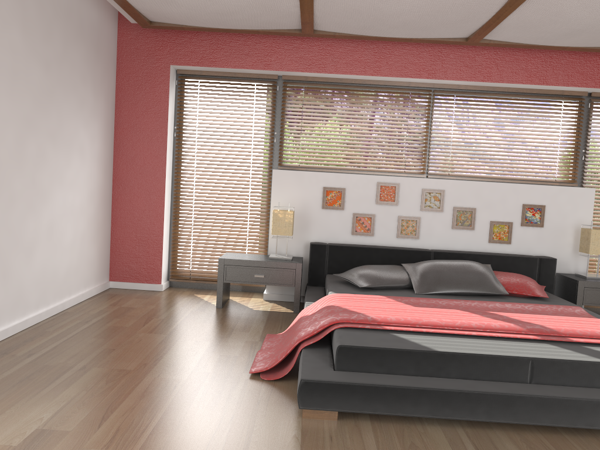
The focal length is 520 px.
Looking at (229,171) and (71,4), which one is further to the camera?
(229,171)

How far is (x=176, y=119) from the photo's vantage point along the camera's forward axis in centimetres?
501

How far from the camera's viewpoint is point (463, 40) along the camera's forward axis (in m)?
4.40

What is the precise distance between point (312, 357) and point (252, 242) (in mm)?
2496

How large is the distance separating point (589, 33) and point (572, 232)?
173 centimetres

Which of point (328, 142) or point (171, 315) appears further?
point (328, 142)

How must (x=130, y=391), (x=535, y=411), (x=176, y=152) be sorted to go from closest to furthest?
(x=535, y=411), (x=130, y=391), (x=176, y=152)

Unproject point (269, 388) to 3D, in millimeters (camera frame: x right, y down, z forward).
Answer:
(-156, 848, 2689)

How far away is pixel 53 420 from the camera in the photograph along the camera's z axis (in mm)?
2199

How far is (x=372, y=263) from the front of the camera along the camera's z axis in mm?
4560

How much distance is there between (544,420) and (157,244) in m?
3.61

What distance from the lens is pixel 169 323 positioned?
12.5 feet

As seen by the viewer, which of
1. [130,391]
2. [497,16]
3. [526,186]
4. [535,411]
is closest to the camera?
[535,411]

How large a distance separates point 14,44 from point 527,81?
13.4 feet

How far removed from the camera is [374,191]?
15.4 feet

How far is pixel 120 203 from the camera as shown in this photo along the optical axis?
4.87 meters

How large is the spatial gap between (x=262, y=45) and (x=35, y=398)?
11.4 ft

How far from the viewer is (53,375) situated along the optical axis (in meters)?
2.70

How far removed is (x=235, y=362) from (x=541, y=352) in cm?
166

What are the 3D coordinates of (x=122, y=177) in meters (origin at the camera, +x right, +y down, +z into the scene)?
(-1.66, -0.45, 4.85)

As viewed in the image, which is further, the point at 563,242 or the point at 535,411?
the point at 563,242

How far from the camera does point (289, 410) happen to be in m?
2.44

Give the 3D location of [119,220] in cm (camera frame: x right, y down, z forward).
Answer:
(-169, -4, 488)
